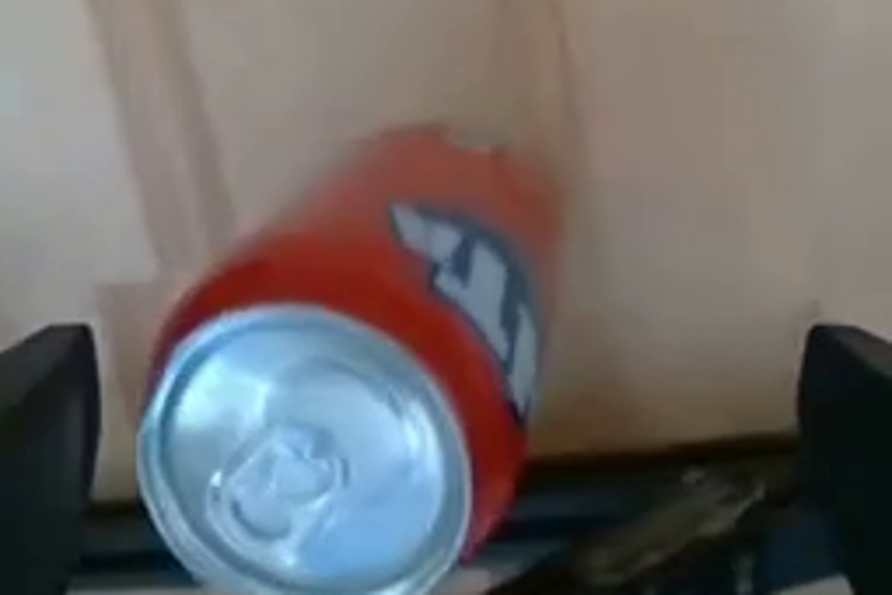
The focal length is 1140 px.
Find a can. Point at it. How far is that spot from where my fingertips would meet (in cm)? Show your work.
Where the fingertips would meet: pixel (465, 385), depth ≈ 10.9 cm
Can: pixel (355, 334), depth ≈ 17.0 cm
Forward = object depth - fingertip depth = 17.0 - 10.9 = 6.1 cm
Right of the fingertips ≈ -1.0 cm
Down from the fingertips ≈ 0.3 cm
Total distance = √(forward² + right² + down²) = √(6.1² + (-1.0)² + 0.3²) = 6.2 cm
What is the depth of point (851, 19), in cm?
25.5
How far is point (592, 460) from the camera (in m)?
0.293
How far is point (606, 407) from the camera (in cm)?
29.0
